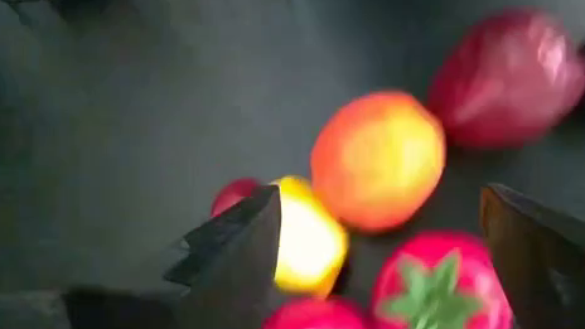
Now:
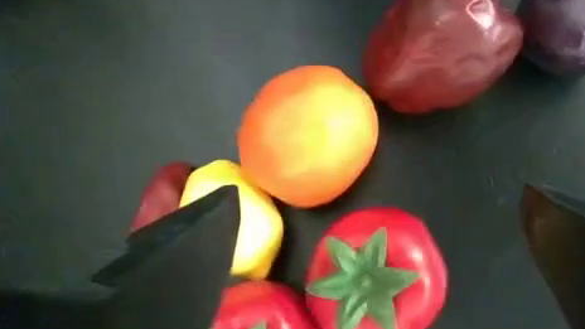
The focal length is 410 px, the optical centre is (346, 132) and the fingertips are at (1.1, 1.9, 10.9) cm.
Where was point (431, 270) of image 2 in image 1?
[498, 297]
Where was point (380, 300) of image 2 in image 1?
[450, 322]
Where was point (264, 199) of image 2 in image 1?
[332, 220]
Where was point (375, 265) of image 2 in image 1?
[446, 287]
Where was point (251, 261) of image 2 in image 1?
[316, 278]
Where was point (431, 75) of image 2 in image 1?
[499, 112]
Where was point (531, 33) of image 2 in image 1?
out of view
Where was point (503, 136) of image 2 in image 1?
[561, 175]
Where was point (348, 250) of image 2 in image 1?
[418, 272]
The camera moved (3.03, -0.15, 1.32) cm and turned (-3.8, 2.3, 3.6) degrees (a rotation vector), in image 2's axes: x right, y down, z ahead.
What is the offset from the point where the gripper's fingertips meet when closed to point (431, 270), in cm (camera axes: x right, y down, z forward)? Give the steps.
Match in image 1: (498, 297)
Lens distortion: small
With the camera's turn undone = (498, 297) rotated by (3.8, -2.3, -3.6) degrees = (485, 255)
Shift in x = 485 − 431 = 54 px
Pixels from centre = 485 − 346 = 139 px
Depth = (focal length × move right − pixels from centre × move ahead) / shift = (410 × 3.03 − 139 × 1.32) / 54 = (1242.3 − 183.48) / 54 = 1058.82 / 54 = 19.6 cm
Right of the camera = (x − centre x) × depth / focal length = (431 − 346) × 19.6 / 410 = 4.1 cm
Down from the camera = (y − centre y) × depth / focal length = (270 − 132) × 19.6 / 410 = 6.6 cm
Offset = (right, down, depth) − fingertips = (4.1, 6.6, 19.6) − (1.1, 1.9, 10.9) = (3.0, 4.7, 8.7) cm
Between the fingers? no
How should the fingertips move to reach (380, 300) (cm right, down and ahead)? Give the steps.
Match in image 1: (450, 322)
Lens distortion: small
With the camera's turn undone = (450, 322) rotated by (3.8, -2.3, -3.6) degrees = (441, 282)
Shift in x = 441 − 380 = 61 px
Pixels from centre = 441 − 346 = 95 px
Depth = (focal length × move right − pixels from centre × move ahead) / shift = (410 × 3.03 − 95 × 1.32) / 61 = (1242.3 − 125.4) / 61 = 1116.9 / 61 = 18.3 cm
Right of the camera = (x − centre x) × depth / focal length = (380 − 346) × 18.3 / 410 = 1.5 cm
Down from the camera = (y − centre y) × depth / focal length = (300 − 132) × 18.3 / 410 = 7.5 cm
Offset = (right, down, depth) − fingertips = (1.5, 7.5, 18.3) − (1.1, 1.9, 10.9) = (0.4, 5.6, 7.4) cm
Between the fingers? no
